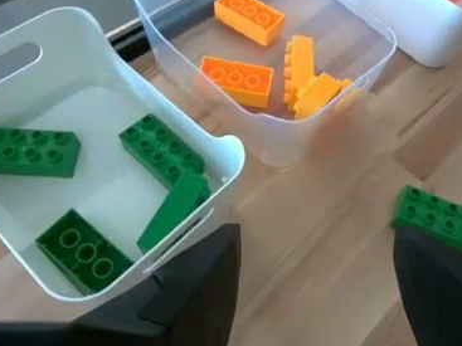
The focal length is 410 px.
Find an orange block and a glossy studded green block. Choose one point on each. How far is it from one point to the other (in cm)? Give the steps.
Orange block: at (243, 13), depth ≈ 40.3 cm
Glossy studded green block: at (426, 213), depth ≈ 32.6 cm
Difference in the image plane ≈ 24.6 cm
Depth difference = 40.3 − 32.6 = 7.7 cm
Total distance = √(difference in the image plane² + depth difference²) = √(24.6² + 7.7²) = 25.8 cm
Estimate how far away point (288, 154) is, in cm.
33.5
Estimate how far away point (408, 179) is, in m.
0.365
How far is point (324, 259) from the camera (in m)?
0.322
